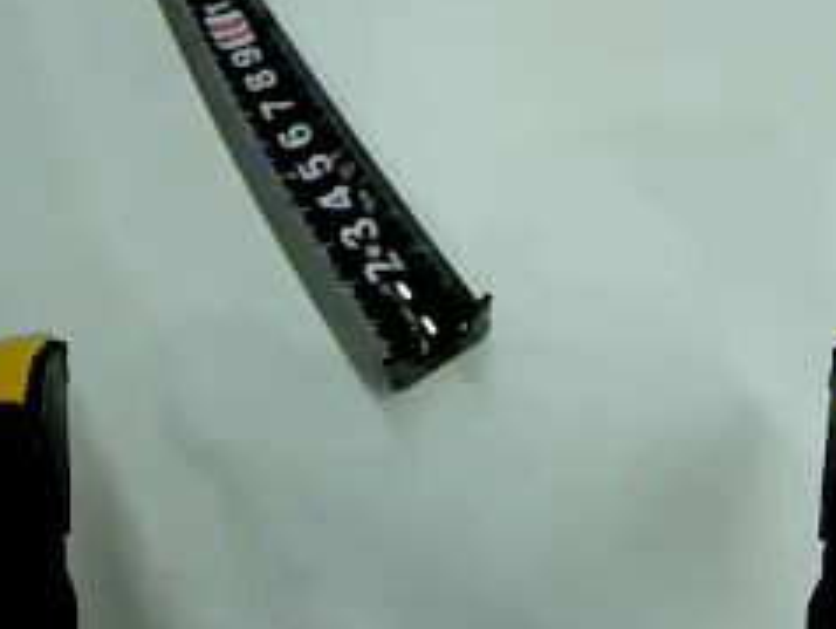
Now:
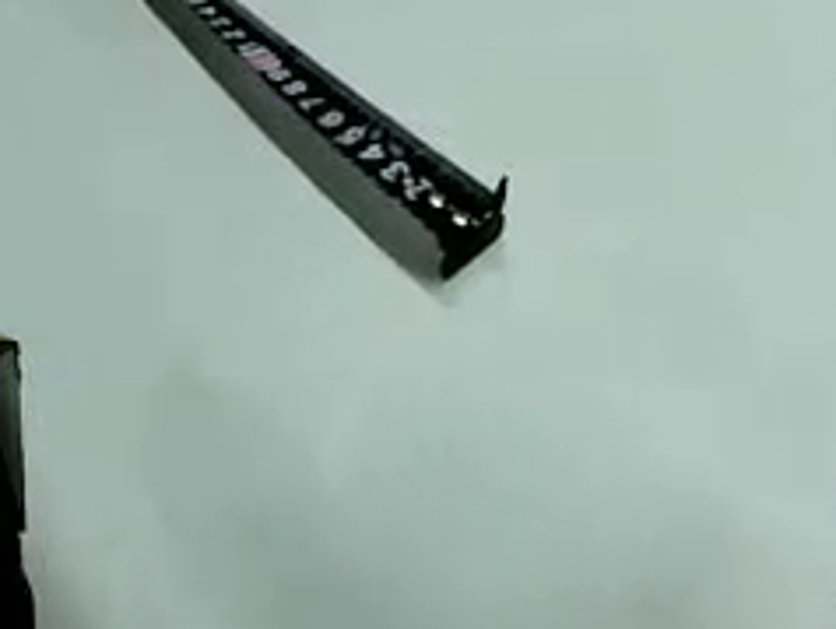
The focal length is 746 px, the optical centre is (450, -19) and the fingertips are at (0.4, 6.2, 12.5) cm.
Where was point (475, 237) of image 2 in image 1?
[448, 346]
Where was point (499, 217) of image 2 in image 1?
[477, 322]
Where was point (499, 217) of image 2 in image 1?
[477, 322]
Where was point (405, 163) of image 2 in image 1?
[374, 223]
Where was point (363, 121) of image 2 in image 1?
[334, 147]
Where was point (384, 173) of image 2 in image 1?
[345, 235]
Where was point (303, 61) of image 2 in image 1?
[278, 42]
